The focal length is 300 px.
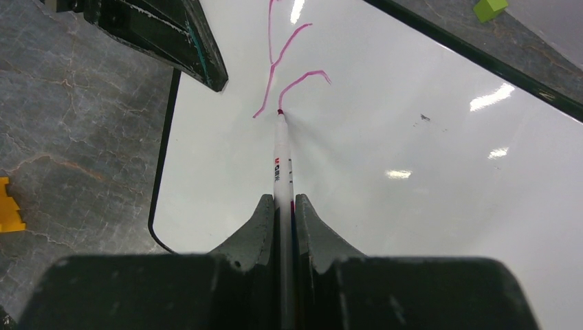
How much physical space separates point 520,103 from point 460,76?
0.03 meters

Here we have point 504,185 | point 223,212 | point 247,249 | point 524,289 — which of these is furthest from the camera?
point 223,212

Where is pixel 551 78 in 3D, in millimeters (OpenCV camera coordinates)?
(357, -119, 402)

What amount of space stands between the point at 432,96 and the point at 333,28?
2.50 inches

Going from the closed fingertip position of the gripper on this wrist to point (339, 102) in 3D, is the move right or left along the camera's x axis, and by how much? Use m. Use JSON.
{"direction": "right", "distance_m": 0.031}

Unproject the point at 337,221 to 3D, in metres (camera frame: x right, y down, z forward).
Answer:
(0.035, 0.041, 0.219)

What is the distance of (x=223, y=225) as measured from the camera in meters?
0.27

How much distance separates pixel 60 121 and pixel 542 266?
0.48 meters

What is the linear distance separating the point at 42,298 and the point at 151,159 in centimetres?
35.3

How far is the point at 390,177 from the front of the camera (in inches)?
7.35

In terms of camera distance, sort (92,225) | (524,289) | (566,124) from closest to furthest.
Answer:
(566,124) < (524,289) < (92,225)

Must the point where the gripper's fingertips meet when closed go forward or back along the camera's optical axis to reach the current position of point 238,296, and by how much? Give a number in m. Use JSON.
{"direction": "back", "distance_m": 0.111}

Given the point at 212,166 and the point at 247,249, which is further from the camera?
the point at 212,166

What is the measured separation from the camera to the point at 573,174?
0.492 ft

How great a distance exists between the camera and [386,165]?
18.4 cm

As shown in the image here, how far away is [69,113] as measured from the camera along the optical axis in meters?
0.36

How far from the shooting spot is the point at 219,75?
0.19 metres

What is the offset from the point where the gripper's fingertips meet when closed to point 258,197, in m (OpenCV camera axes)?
(-0.023, 0.008, 0.085)

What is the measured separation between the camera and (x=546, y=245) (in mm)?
173

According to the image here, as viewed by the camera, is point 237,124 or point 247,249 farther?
point 237,124

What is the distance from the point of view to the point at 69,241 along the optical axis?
336mm

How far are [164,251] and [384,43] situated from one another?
31.3 centimetres

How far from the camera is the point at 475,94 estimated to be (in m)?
0.15

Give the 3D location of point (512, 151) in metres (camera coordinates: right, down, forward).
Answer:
(0.117, -0.008, 0.155)

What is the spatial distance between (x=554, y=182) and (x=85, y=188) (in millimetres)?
426

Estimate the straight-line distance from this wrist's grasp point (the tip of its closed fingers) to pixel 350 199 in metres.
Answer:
0.07
